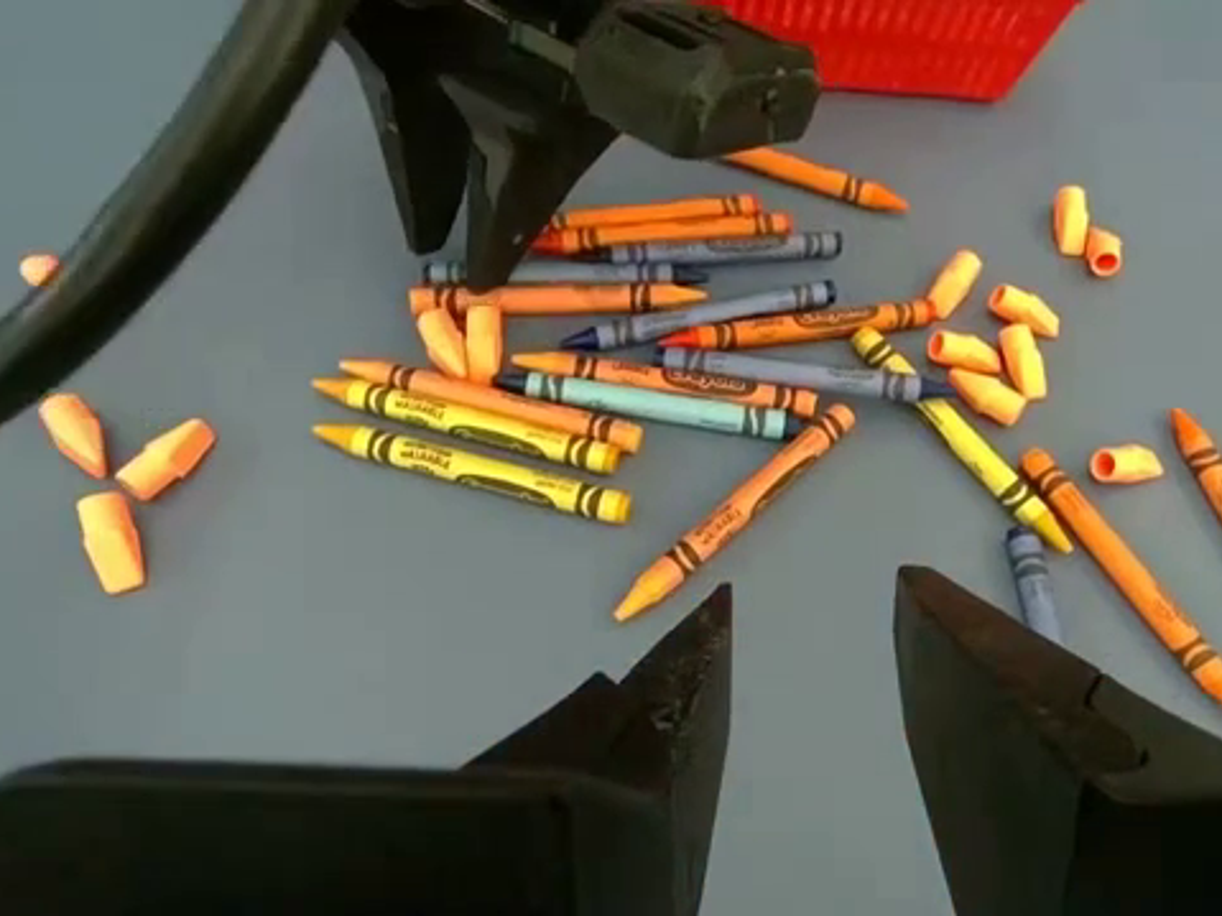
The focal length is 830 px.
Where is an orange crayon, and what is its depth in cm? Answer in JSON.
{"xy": [1167, 623], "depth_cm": 22.4}
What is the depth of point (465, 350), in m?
0.249
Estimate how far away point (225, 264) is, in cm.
26.1
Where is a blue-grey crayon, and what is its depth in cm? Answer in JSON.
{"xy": [646, 327], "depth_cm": 26.0}
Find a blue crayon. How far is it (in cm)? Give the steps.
Pixel: (697, 412)
Endpoints: (495, 381), (800, 429)
Apparent span = sqrt((800 - 495)**2 + (429 - 381)**2) = 309 px
Real span ~ 9.2 cm
Depth = focal length * real span / apparent span = 830 * 9.2 / 309 = 24.7 cm
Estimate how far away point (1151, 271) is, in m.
0.300
